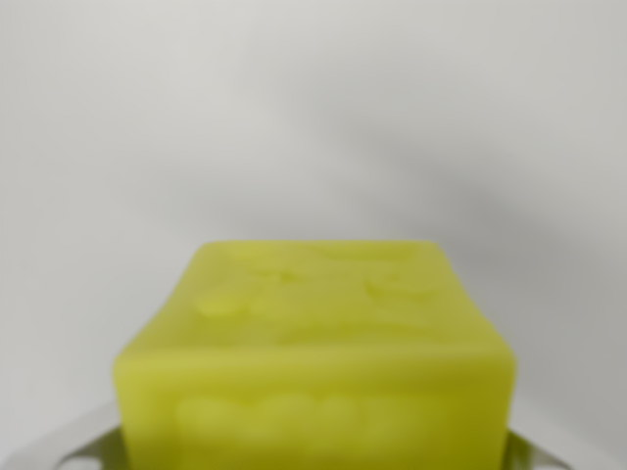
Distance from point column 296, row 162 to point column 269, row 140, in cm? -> I'd say 2.1 cm.
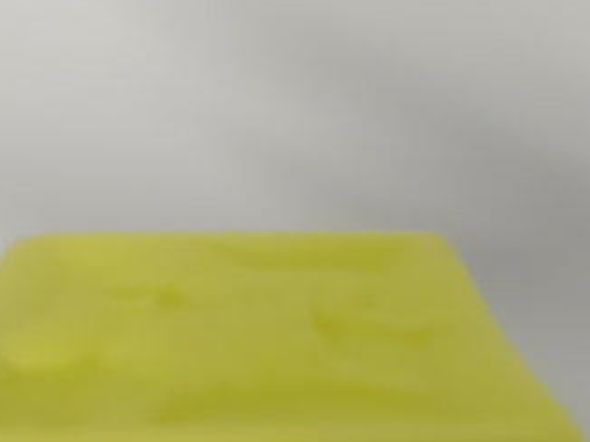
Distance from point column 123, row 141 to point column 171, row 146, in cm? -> I'd say 1.4 cm.
